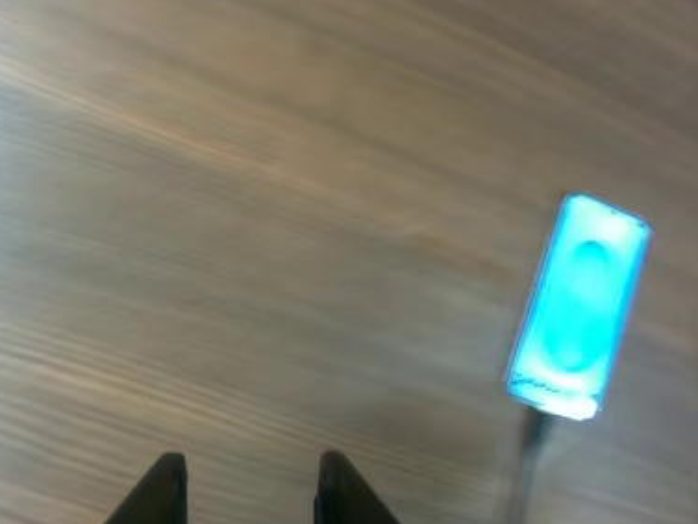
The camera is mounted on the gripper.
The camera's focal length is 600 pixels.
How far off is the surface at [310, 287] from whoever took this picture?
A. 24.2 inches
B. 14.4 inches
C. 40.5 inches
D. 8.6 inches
B. 14.4 inches

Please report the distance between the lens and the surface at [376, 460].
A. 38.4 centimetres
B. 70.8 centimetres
A. 38.4 centimetres

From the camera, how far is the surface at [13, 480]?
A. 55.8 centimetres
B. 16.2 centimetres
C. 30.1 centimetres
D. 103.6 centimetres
C. 30.1 centimetres

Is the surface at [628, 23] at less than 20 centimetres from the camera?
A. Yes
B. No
B. No

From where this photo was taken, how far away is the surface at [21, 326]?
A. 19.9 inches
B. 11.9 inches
B. 11.9 inches

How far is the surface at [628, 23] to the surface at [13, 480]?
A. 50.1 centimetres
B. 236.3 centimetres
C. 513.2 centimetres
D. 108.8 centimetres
A. 50.1 centimetres

